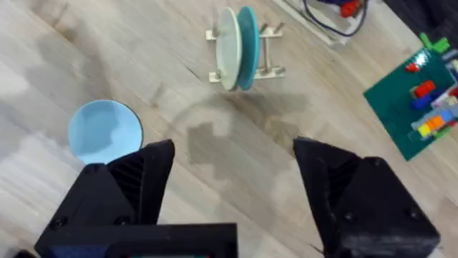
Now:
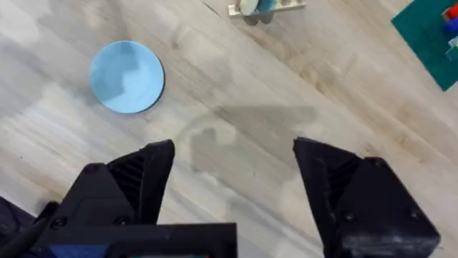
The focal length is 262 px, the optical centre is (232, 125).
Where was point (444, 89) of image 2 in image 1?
[407, 160]
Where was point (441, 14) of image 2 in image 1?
[410, 91]
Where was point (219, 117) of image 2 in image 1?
[194, 176]
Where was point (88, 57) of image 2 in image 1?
[68, 113]
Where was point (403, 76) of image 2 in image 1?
[371, 145]
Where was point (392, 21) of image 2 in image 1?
[364, 94]
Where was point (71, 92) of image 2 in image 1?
[48, 145]
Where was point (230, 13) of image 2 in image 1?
[211, 80]
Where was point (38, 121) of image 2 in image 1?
[13, 172]
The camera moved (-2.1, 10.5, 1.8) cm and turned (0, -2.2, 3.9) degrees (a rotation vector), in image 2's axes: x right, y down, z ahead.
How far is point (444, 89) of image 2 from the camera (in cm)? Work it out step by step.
In image 1: (407, 160)
Lens distortion: small
With the camera's turn undone = (407, 160) rotated by (0, 2.2, -3.9) degrees = (424, 148)
Disparity in y = 148 - 89 = 59 px
Pixels from centre = 148 - 125 = 23 px
Depth = (focal length * move down - pixels from centre * move ahead) / disparity = (262 * 10.5 - 23 * 1.8) / 59 = (2751 - 41.4) / 59 = 2709.6 / 59 = 45.9 cm
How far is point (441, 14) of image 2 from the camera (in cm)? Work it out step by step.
In image 1: (410, 91)
Lens distortion: small
With the camera's turn undone = (410, 91) rotated by (0, 2.2, -3.9) degrees = (422, 77)
Disparity in y = 77 - 14 = 63 px
Pixels from centre = 77 - 125 = -48 px
Depth = (focal length * move down - pixels from centre * move ahead) / disparity = (262 * 10.5 - (-48) * 1.8) / 63 = (2751 - (-86.4)) / 63 = 2837.4 / 63 = 45.0 cm
